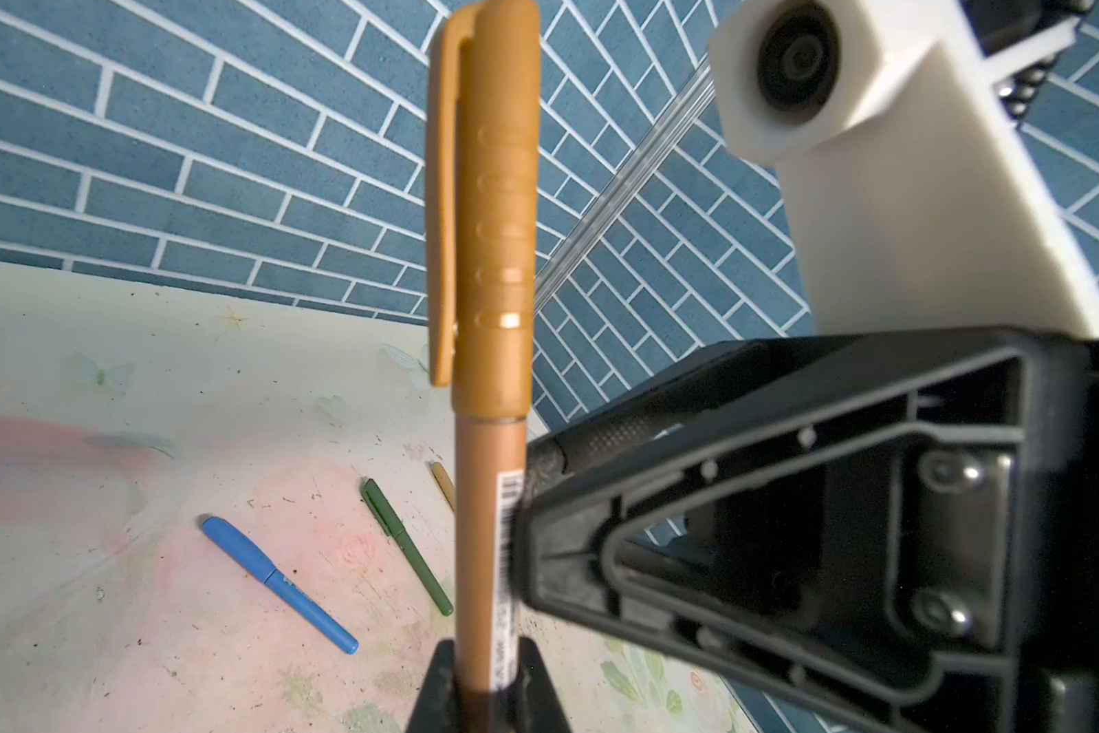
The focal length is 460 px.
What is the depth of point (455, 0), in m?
0.419
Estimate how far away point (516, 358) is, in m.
0.064
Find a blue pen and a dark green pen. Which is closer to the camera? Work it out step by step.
Blue pen: pixel (218, 528), depth ~ 33.4 cm
Dark green pen: pixel (373, 497), depth ~ 44.2 cm
Compare the depths: 33.4 < 44.2
Closer to the camera: blue pen
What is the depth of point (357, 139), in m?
0.465
